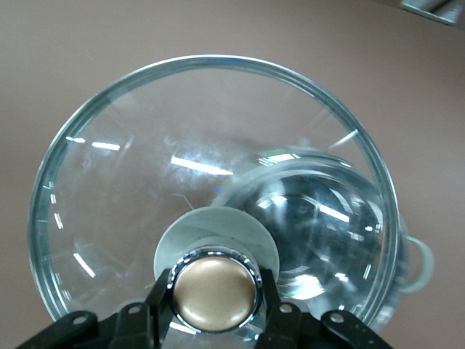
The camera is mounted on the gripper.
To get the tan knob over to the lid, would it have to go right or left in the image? left
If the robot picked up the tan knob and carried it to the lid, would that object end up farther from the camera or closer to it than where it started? farther
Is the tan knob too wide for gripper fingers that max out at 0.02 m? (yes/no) Yes.
